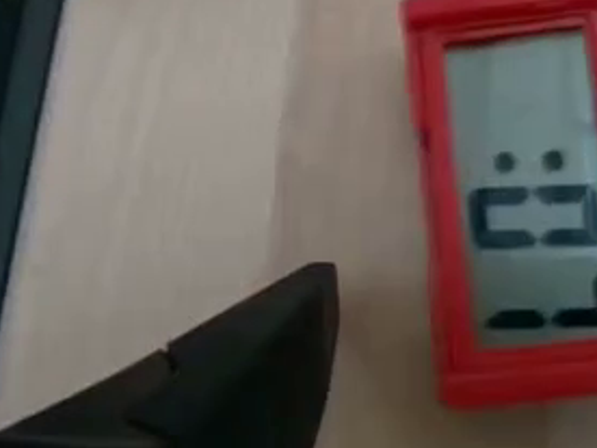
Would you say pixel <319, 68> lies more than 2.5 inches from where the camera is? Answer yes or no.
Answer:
Yes.
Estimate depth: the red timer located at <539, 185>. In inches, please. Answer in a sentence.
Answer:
The camera is 4.0 inches from the red timer located at <539, 185>.
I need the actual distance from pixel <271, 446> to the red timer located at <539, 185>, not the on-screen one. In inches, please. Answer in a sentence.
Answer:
They're about 2.1 inches apart.
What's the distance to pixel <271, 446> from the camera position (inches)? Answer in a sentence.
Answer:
I'd say 3.3 inches.
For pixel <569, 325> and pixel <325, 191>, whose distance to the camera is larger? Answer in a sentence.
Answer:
That would be pixel <325, 191>.
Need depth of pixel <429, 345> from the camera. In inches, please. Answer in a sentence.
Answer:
I'd say 4.5 inches.
